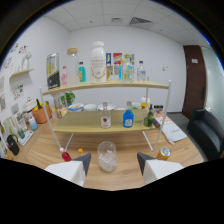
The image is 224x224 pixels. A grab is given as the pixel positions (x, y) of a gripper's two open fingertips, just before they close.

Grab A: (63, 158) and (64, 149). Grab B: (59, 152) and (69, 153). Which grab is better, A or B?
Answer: B

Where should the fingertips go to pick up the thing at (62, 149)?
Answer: [[59, 152], [69, 155]]

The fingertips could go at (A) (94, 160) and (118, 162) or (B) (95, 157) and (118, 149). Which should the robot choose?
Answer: B

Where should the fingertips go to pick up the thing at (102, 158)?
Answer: [[95, 154], [118, 151]]

